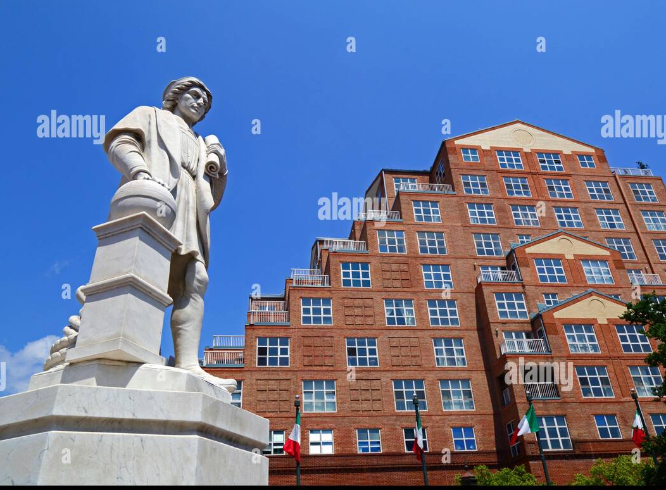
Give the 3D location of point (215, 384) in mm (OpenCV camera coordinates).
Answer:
(-1049, 1249, 4523)

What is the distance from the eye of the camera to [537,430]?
2659 centimetres

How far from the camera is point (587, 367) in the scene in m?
35.5

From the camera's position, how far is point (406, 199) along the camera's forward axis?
45694 millimetres

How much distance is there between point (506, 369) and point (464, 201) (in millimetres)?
17009

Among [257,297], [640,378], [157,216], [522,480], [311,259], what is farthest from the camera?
[311,259]

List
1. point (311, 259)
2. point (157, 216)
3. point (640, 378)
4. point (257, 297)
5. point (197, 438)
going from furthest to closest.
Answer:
point (311, 259), point (257, 297), point (640, 378), point (157, 216), point (197, 438)

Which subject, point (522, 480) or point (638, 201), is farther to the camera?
point (638, 201)

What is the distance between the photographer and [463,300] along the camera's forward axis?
41.3 meters

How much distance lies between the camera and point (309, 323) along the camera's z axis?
3892 centimetres

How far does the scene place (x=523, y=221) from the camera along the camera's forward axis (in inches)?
1817

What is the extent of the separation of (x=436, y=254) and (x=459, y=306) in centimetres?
501

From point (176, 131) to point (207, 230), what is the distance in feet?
3.57

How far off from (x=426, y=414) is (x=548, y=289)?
48.9 feet

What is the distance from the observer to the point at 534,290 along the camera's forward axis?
40.5 metres

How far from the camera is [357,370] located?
3729 cm

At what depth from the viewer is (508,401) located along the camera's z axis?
116ft

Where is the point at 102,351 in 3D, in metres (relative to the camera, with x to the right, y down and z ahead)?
(-1.68, 0.77, 3.70)

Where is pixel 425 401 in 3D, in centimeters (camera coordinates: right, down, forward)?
(678, 1151, 3653)

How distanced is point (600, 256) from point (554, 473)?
19886 mm

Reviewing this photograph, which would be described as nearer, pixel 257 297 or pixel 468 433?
pixel 468 433

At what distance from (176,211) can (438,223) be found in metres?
41.5

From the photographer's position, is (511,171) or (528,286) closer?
(528,286)
